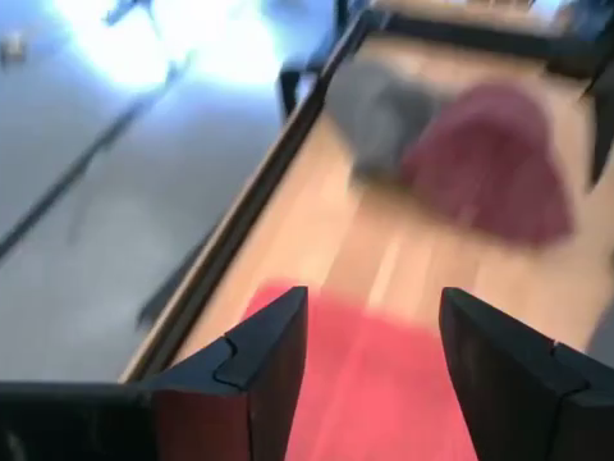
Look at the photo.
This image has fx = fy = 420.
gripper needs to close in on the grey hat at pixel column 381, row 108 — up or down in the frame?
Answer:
up
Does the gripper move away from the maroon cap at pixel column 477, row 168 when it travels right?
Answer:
No
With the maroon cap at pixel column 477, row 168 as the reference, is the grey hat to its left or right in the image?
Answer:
left
